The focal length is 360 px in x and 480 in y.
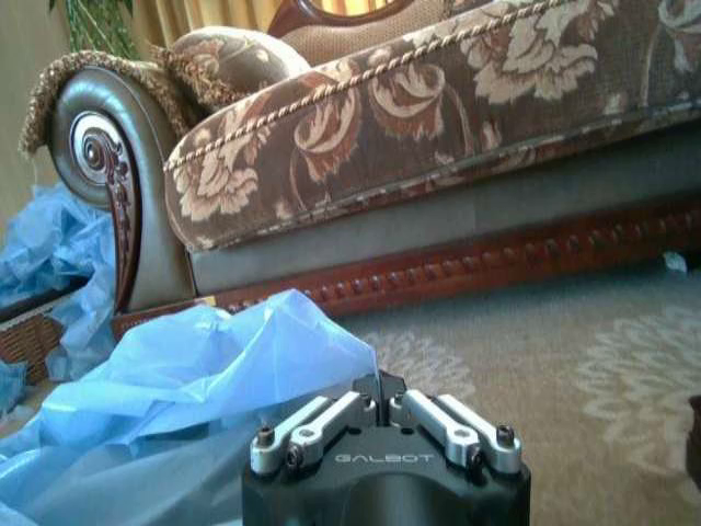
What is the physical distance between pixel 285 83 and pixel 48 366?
107.3 centimetres

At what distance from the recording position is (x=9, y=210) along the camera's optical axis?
1.85 metres

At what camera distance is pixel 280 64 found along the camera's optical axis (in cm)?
96.9

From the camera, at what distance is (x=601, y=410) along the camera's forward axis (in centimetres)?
50.6

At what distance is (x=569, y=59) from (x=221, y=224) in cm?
66.2

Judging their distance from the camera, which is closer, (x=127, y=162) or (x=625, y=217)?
(x=625, y=217)

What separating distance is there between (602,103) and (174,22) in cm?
256.0

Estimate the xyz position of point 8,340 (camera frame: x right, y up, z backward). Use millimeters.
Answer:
(-1096, -167, -1121)

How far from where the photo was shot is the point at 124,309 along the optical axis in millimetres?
929

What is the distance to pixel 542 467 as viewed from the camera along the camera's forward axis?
1.505ft

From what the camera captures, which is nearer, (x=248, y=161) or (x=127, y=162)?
(x=248, y=161)

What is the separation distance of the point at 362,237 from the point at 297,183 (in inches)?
6.55

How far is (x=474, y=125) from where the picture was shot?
60.1 cm

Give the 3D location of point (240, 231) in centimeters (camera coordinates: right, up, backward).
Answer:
(-23.5, 5.9, -73.4)

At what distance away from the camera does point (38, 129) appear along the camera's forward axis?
809mm

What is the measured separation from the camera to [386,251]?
2.521 ft

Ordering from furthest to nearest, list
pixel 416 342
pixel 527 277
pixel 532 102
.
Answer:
pixel 416 342, pixel 527 277, pixel 532 102

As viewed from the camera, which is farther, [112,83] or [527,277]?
[112,83]

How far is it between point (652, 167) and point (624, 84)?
17.0cm

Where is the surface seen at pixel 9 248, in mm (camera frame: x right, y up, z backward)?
(-1119, 53, -1147)

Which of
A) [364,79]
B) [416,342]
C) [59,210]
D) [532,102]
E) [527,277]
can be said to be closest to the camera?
[532,102]

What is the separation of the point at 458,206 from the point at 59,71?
90.6cm

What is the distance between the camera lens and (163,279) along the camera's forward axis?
34.55 inches
